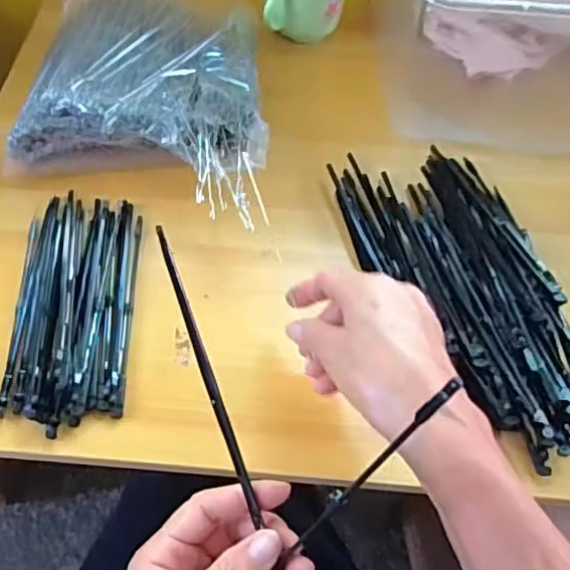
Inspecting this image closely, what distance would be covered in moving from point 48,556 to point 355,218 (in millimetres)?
636

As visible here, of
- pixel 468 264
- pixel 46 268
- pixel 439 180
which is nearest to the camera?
pixel 46 268

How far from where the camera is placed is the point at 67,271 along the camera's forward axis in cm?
41.3

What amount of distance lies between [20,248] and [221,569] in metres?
0.284

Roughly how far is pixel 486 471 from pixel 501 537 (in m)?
0.028

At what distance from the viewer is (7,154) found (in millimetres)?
465

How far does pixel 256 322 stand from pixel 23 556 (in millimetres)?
587

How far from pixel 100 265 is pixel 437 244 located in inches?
10.14

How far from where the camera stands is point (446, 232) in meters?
0.479

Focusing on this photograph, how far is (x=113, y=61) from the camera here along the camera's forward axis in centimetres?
49.3

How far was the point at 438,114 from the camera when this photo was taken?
0.609 metres

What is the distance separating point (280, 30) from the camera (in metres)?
0.641

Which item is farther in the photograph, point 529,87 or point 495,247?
point 529,87

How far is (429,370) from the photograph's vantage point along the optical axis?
289mm

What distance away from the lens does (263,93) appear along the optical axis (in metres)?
0.605

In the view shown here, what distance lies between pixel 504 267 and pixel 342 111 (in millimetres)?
245

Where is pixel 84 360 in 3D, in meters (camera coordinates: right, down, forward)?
(-0.134, 0.050, 0.372)

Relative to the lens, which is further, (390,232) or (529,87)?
(529,87)

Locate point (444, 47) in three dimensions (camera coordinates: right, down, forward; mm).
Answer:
(163, -249, 667)

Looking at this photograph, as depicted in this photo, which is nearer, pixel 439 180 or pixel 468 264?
pixel 468 264

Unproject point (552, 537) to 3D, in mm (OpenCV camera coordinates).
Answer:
(113, 110, 267)

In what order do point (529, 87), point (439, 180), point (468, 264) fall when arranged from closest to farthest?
1. point (468, 264)
2. point (439, 180)
3. point (529, 87)

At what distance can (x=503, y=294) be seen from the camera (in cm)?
43.7
